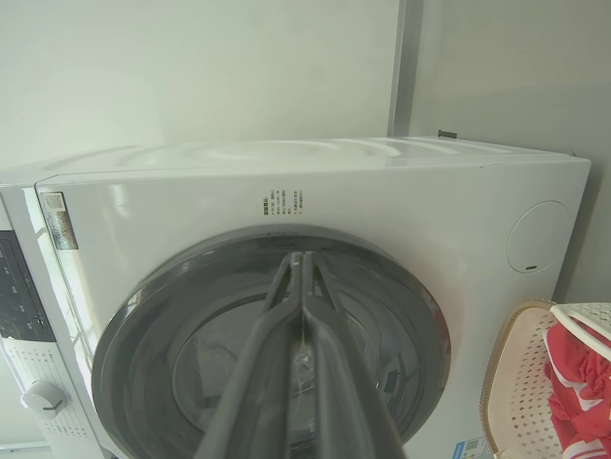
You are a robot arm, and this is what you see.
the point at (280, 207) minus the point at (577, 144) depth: -86 millimetres
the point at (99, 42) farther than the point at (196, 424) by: 395 millimetres
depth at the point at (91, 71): 878 millimetres
